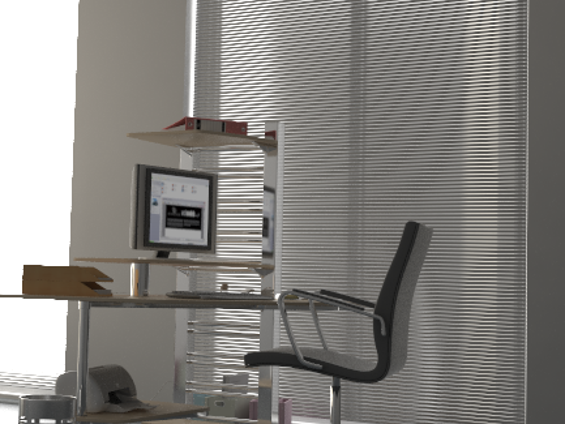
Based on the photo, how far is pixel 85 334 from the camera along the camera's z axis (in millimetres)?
4353

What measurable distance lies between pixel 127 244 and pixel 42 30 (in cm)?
158

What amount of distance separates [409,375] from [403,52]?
1.69 m

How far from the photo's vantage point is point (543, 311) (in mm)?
5722

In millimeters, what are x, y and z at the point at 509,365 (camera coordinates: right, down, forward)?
(1109, 757, 5848)

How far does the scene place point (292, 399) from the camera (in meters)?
6.37

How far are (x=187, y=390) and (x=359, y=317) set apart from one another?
110cm

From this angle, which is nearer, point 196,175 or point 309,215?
point 196,175

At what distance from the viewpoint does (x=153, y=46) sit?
22.5ft

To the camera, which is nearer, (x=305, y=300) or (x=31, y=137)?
(x=305, y=300)

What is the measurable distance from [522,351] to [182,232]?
1.83m

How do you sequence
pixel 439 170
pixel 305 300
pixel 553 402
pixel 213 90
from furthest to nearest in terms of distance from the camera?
pixel 213 90, pixel 439 170, pixel 553 402, pixel 305 300

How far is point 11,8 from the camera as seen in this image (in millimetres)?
7504

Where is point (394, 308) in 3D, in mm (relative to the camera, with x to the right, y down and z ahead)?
(405, 351, 4287)

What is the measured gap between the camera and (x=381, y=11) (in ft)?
20.6

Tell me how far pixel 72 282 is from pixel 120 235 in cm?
247

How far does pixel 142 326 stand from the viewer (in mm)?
6761

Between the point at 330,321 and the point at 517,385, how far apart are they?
1040 mm

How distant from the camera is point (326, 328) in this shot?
6.30 m

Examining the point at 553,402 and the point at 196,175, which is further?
the point at 553,402

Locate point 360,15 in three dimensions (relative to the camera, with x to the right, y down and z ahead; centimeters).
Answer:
(42, -107, 633)

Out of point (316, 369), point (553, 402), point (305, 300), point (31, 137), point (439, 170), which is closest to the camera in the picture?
point (316, 369)

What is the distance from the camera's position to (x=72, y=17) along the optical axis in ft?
24.2
